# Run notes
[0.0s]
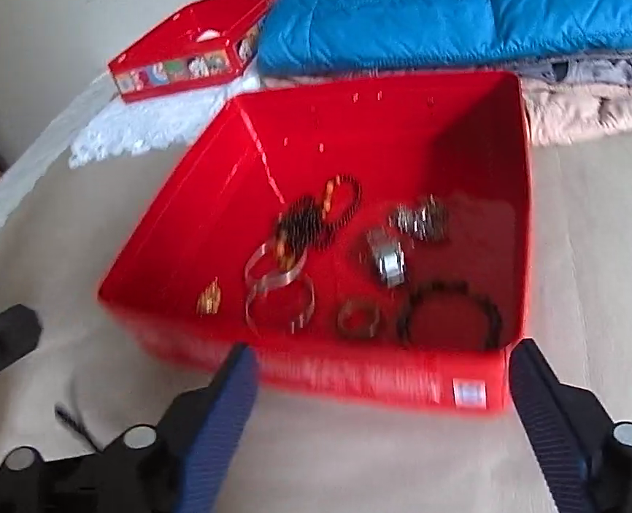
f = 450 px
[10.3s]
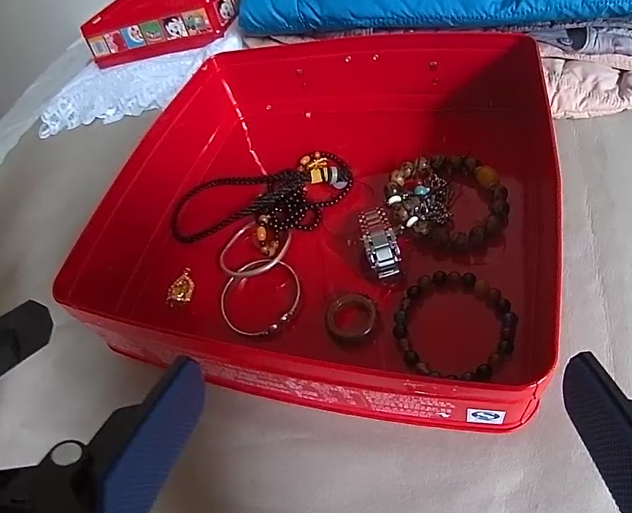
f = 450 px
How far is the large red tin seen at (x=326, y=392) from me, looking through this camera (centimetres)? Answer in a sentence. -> The camera is 17.9 centimetres from the large red tin seen at (x=326, y=392).
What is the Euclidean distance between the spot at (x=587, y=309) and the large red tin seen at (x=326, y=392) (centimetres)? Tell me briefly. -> 13.7 centimetres
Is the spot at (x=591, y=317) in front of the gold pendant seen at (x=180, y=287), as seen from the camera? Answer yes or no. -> Yes
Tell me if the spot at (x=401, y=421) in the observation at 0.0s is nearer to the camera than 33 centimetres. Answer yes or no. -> Yes
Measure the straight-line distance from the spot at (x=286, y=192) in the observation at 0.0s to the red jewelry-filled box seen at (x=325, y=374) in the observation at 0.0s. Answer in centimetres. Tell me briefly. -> Roughly 19.7 centimetres.
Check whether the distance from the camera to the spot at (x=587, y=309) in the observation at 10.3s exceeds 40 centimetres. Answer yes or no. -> No
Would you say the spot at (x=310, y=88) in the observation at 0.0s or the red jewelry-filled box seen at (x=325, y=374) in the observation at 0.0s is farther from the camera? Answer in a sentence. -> The farther one is the spot at (x=310, y=88) in the observation at 0.0s.
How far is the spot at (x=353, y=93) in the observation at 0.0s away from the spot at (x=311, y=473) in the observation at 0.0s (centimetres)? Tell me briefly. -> Best guess: 28.2 centimetres.
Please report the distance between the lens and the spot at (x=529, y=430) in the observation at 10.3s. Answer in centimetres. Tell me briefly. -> Depth: 17.4 centimetres.
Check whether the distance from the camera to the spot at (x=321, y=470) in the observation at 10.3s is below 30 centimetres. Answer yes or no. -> Yes
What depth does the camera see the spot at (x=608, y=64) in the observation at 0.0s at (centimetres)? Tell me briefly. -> Depth: 29.8 centimetres.
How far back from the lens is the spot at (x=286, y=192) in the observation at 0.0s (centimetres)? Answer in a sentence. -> I'd say 37.8 centimetres.
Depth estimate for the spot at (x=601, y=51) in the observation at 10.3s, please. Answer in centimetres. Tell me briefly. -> 26.0 centimetres.
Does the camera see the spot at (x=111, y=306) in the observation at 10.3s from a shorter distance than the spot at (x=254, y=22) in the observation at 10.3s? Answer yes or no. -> Yes
